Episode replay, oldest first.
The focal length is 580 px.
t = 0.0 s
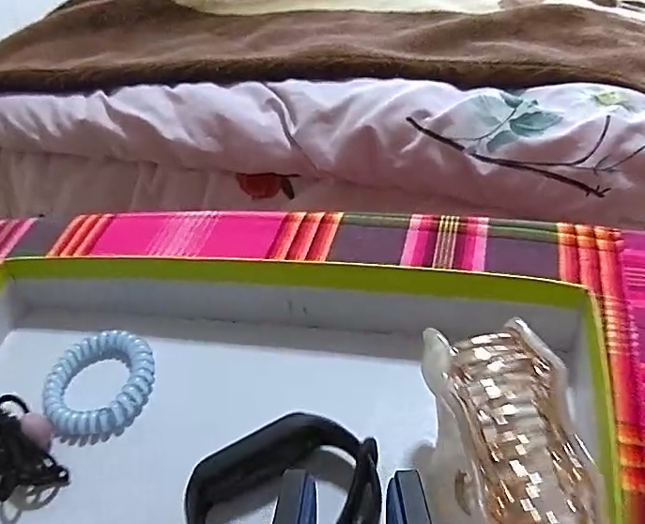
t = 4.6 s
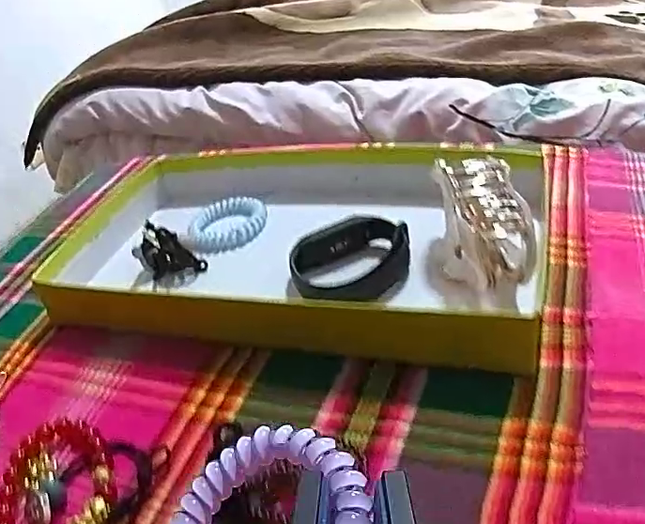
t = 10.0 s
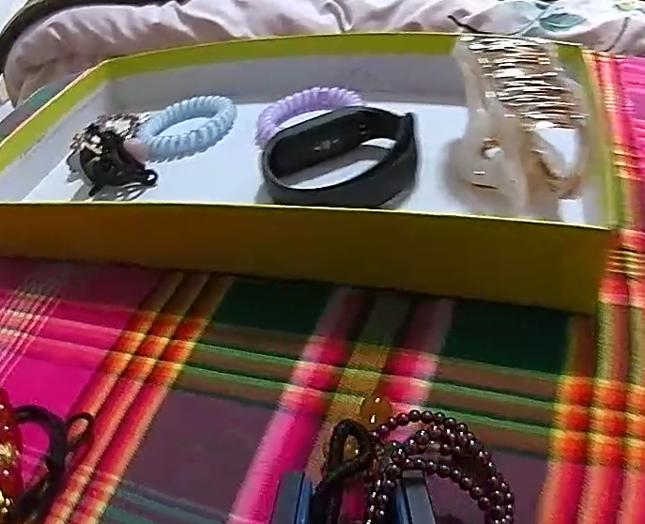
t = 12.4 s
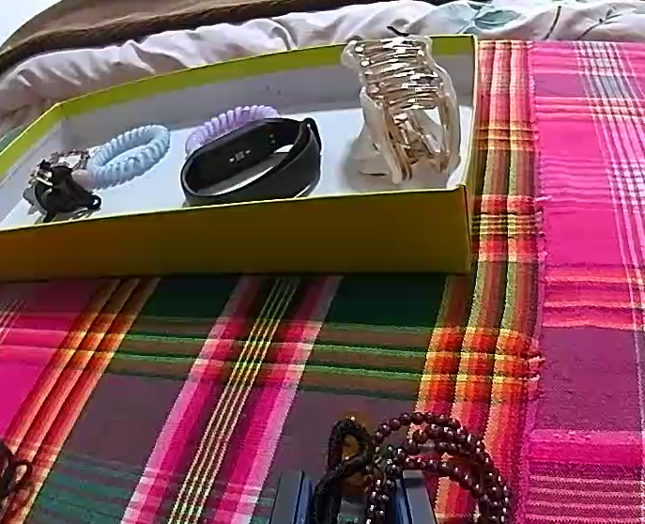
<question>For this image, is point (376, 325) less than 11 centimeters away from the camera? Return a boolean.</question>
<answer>False</answer>
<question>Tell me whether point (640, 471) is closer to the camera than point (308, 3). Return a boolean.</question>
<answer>True</answer>
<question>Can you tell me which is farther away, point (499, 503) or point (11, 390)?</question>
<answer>Point (11, 390)</answer>
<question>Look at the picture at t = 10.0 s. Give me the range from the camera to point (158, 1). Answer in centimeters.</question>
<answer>71.0 centimeters</answer>
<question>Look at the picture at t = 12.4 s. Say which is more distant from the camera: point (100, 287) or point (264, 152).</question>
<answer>Point (264, 152)</answer>
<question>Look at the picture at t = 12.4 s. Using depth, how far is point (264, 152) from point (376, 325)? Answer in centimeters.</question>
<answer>12.5 centimeters</answer>
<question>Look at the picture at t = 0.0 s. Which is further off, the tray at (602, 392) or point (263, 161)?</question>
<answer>Point (263, 161)</answer>
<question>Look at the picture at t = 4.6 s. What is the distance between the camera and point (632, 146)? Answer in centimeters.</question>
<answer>57.5 centimeters</answer>
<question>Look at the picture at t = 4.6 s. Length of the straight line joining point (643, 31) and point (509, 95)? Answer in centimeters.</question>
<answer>44.4 centimeters</answer>
